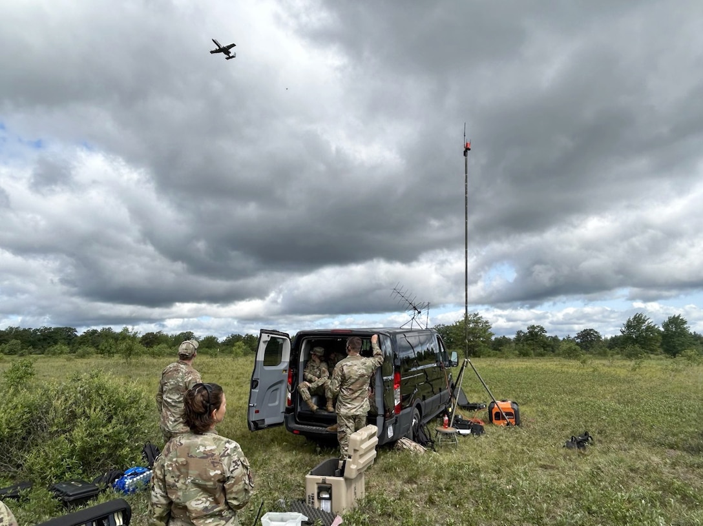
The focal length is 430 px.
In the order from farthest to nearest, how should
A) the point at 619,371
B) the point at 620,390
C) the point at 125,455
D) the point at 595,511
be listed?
1. the point at 619,371
2. the point at 620,390
3. the point at 125,455
4. the point at 595,511

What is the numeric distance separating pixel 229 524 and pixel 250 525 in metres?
1.90

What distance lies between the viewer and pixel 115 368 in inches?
851

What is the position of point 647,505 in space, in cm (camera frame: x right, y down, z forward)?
(312, 257, 457)

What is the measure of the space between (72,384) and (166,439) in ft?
6.37

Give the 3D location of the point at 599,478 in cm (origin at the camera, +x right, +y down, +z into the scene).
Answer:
(324, 282, 567)

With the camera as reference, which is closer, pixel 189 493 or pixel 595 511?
pixel 189 493

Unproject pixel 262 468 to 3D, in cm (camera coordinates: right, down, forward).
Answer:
(-126, 291, 614)

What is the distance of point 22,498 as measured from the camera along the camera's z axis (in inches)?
182

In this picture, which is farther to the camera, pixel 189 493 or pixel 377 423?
pixel 377 423

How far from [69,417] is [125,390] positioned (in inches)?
31.3

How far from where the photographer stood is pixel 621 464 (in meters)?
6.40

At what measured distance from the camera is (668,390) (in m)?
15.3

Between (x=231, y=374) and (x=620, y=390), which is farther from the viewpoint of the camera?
(x=231, y=374)

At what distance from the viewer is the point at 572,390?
15242 millimetres

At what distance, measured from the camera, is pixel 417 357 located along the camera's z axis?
7.43 metres

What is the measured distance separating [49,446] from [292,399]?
3.22m

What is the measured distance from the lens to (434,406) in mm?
8328

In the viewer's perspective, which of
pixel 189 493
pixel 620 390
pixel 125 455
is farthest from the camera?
pixel 620 390

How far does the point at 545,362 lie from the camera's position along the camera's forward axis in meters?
34.2

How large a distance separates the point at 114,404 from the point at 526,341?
67242mm

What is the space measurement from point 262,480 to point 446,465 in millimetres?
2518

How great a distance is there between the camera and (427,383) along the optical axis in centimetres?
780
